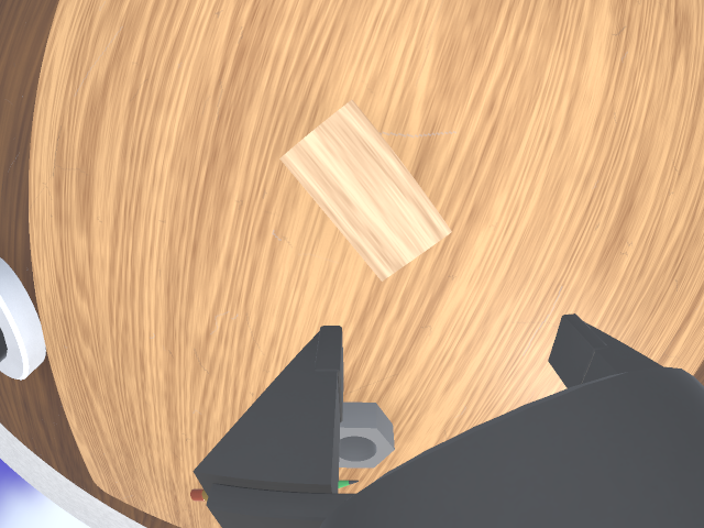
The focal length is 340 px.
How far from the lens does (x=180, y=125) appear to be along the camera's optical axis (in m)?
0.111

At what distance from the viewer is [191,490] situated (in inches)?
7.65

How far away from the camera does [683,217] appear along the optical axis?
0.372 feet

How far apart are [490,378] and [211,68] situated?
17.7 cm

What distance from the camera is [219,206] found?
0.122m

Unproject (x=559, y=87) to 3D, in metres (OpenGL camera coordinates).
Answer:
(0.078, 0.066, -0.100)

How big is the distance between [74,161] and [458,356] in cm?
19.6

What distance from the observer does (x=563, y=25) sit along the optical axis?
0.297ft

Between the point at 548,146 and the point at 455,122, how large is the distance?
0.038m

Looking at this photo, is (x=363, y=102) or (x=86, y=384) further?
(x=86, y=384)

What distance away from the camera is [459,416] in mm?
157

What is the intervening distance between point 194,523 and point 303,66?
1.152ft

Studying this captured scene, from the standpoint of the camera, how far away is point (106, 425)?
0.180 metres

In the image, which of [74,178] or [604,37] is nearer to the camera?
[604,37]

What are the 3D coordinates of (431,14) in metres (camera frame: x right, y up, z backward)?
(0.027, 0.086, -0.094)

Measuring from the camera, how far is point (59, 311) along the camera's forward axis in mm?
146

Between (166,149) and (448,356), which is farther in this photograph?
(448,356)

